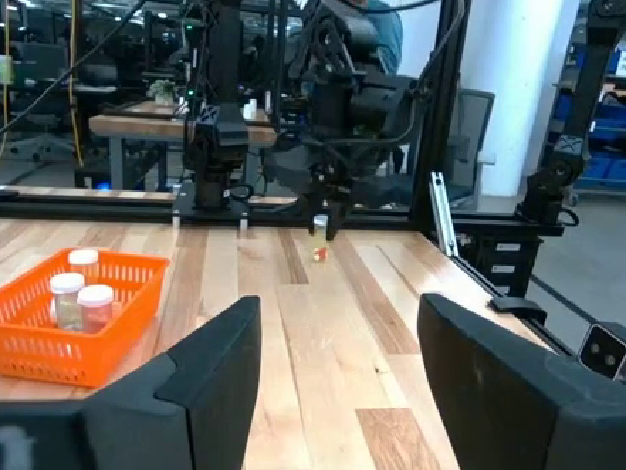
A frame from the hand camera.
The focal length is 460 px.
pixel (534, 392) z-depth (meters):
0.06
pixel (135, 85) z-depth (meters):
3.57
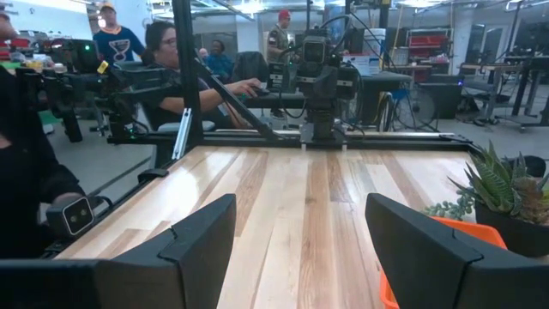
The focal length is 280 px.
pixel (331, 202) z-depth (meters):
0.49
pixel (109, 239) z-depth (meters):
0.40
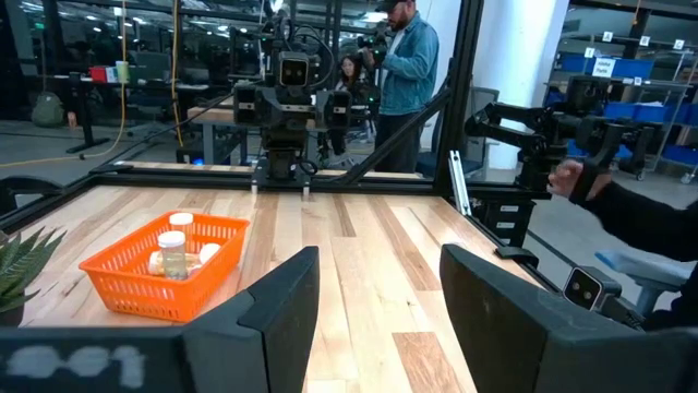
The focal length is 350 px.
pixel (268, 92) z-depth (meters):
0.54
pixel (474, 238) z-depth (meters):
0.60
